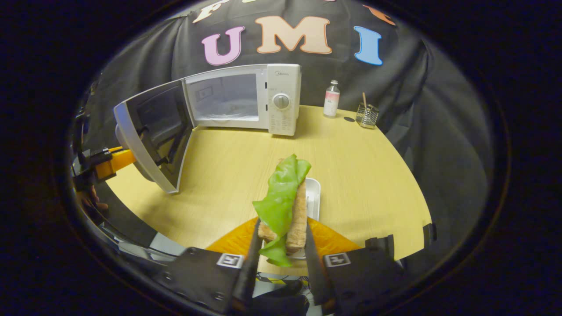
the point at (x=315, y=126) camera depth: 0.508 metres
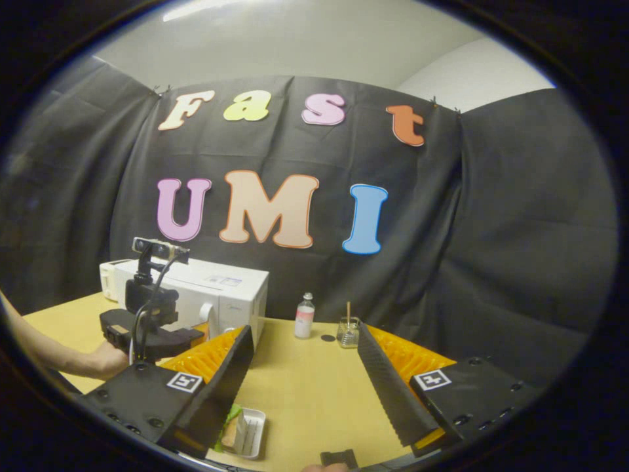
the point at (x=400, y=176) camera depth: 0.810 metres
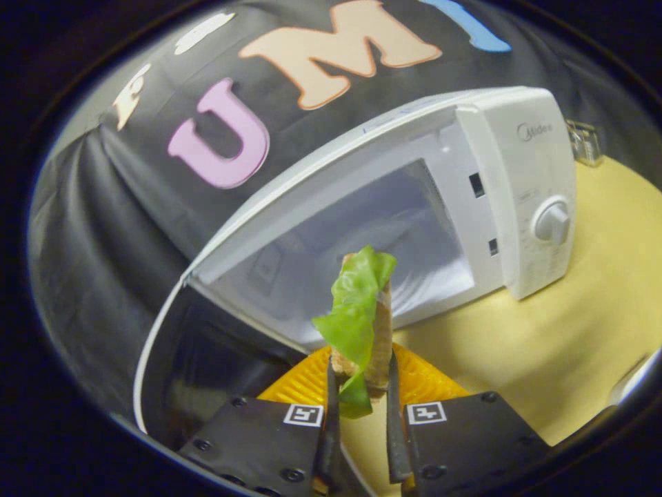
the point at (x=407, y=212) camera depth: 0.335 metres
